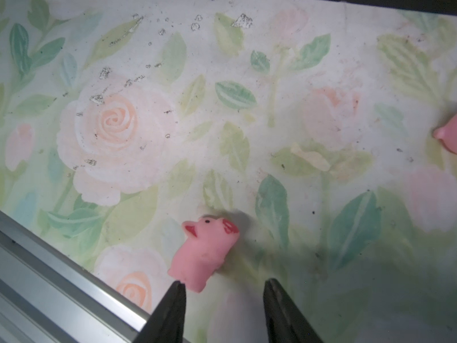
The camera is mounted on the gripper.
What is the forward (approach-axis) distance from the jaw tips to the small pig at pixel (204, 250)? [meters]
~0.023 meters.
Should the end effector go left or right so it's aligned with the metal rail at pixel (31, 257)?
Left.
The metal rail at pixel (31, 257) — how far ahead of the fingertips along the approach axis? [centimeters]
~5.2 centimeters.
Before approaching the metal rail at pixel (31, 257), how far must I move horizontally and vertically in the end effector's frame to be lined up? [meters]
0.158 meters to the left, 0.040 meters down.
